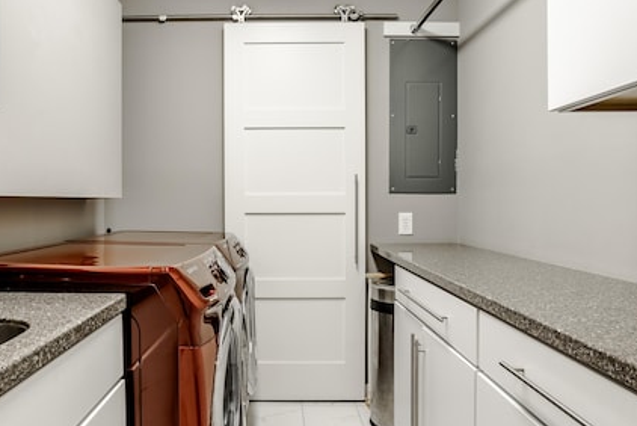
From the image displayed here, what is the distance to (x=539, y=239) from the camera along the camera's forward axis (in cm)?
223

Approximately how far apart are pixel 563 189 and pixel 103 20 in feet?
6.70

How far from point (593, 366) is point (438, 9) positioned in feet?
8.77

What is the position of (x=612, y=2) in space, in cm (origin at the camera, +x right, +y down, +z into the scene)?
(59, -43, 115)

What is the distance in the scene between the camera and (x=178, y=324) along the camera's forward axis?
4.66ft

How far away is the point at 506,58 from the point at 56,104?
6.33 ft

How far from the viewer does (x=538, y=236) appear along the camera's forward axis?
7.38ft

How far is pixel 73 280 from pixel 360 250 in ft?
6.42

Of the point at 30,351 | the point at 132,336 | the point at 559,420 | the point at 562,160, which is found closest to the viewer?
the point at 30,351

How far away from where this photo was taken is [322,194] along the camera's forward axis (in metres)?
3.11

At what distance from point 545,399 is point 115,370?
96 cm

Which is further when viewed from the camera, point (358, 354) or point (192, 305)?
point (358, 354)

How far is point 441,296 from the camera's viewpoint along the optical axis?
186 cm

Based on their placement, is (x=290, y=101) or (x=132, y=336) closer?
(x=132, y=336)

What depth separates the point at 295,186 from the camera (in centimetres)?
310

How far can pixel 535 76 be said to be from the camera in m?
2.26

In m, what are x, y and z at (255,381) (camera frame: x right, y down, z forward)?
(-0.33, 0.87, 2.85)

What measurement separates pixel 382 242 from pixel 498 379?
6.05ft

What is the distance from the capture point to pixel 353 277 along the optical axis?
124 inches

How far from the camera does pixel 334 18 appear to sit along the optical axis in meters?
3.12

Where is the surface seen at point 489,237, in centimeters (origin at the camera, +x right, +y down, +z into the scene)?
(83, 12, 277)

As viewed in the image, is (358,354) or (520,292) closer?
(520,292)

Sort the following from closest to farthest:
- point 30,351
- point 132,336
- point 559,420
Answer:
point 30,351 → point 559,420 → point 132,336
